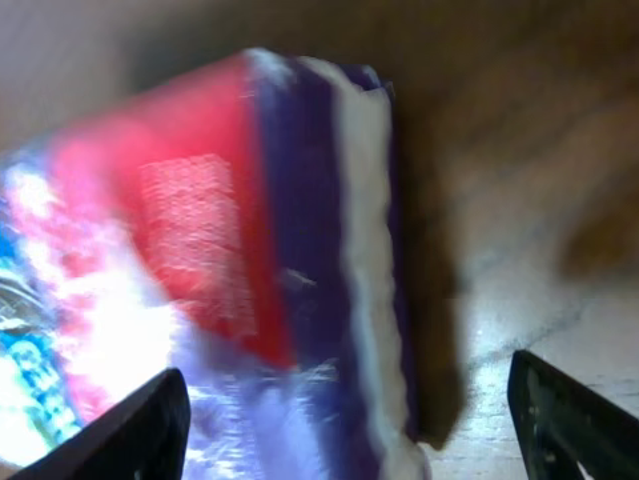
Find the distance between point (418, 210) and the camera. Measure in centimeters. Number only.
Answer:
11.8
How far is point (180, 295) from point (418, 210), in centimeters? Number only.
Answer:
6.6
Quick one: depth of point (237, 154), in centimeters? Number only.
Answer:
9.3
For this image, determine the depth of point (353, 98). Measure in centimeters. Number only.
Answer:
10.1
Is point (278, 212) less than 4 cm out from the lens? (Y/N)
Answer:
N
Report the depth value at point (180, 295). Measure in centimeters. Number only.
Answer:
10.5
